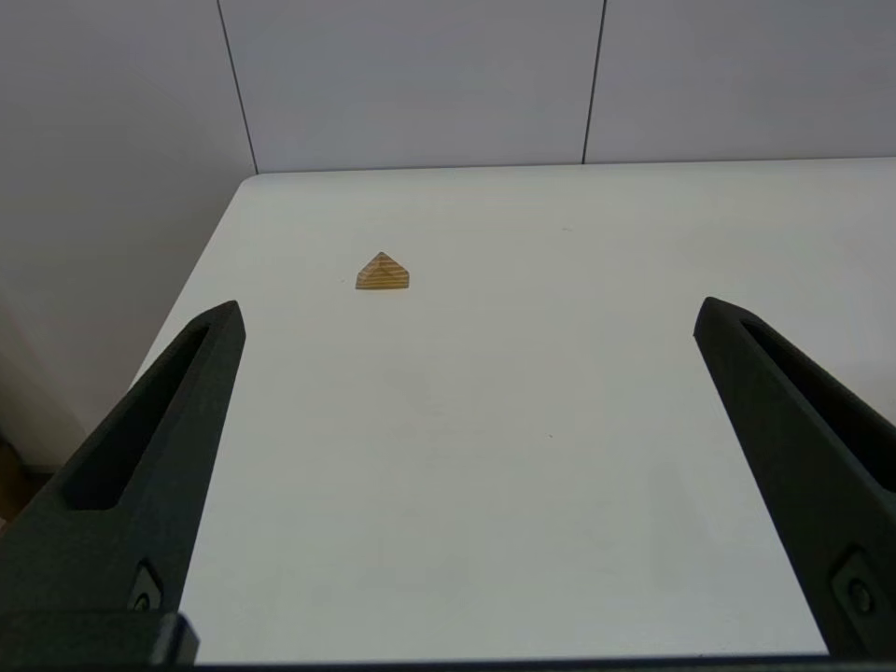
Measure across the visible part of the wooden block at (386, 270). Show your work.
True span ≈ 4.3 cm
Endpoints: (360, 270), (406, 270)
Span in the image = 406 − 360 = 46 px
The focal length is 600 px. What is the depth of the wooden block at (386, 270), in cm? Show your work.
Depth = focal length × true span ÷ span in the image = 600 × 4.3 ÷ 46 = 56.1 cm
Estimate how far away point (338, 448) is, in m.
0.407
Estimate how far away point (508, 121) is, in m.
0.694
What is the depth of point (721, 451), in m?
0.398
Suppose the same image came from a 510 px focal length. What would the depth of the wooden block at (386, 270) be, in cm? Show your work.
Depth = focal length × true span ÷ span in the image = 510 × 4.3 ÷ 46 = 47.7 cm
